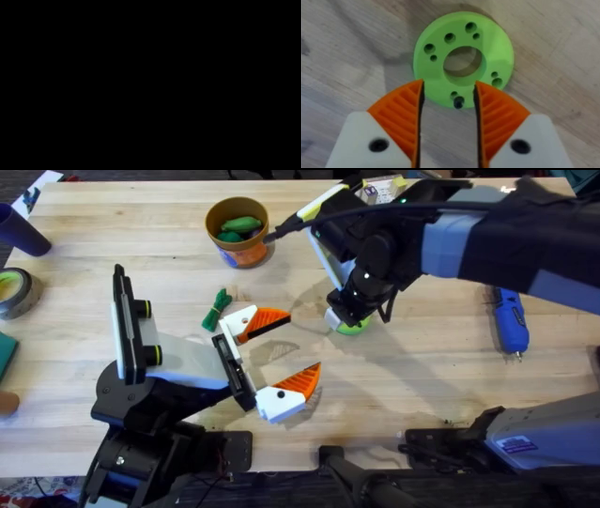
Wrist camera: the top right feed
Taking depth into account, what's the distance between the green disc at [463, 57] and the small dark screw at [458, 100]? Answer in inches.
About 1.6 inches apart.
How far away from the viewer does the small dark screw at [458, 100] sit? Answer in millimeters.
Looks like 246 millimeters.
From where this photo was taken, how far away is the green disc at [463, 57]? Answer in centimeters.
Its depth is about 24.3 centimeters.
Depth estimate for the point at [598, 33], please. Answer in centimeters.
Its depth is about 25.0 centimeters.
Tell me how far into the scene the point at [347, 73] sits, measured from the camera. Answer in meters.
It's about 0.237 meters away.
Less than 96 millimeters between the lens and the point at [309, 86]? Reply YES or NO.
NO
